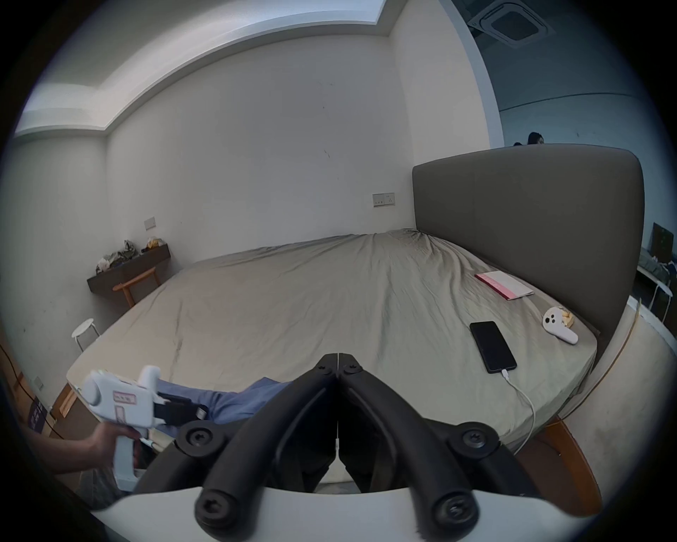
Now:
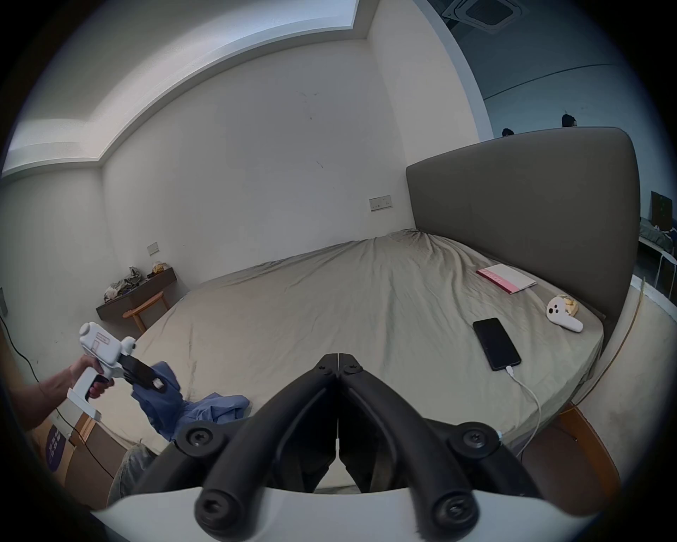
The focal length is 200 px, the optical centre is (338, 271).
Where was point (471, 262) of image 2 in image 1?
[470, 265]
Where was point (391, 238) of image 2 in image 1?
[390, 235]
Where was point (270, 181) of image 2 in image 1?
[276, 166]
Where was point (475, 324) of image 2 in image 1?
[472, 325]
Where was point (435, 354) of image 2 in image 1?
[430, 351]
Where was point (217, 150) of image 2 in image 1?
[225, 130]
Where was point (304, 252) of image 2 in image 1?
[302, 241]
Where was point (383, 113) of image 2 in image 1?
[397, 111]
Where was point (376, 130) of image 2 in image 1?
[387, 127]
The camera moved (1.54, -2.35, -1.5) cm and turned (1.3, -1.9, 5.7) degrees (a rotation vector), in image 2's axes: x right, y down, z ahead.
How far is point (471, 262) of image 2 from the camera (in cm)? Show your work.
Same point in image 1: (470, 265)
Lens distortion: too large to triangulate
Estimated depth: about 74.2 cm
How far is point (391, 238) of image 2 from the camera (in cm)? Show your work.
Same point in image 1: (390, 235)
Lens distortion: small
Without the rotation = (390, 235) rotated by (-1.3, 1.9, -5.7) degrees = (393, 234)
Disparity in y = 234 - 238 = -4 px, too small to triangulate
Estimated depth: about 141.5 cm
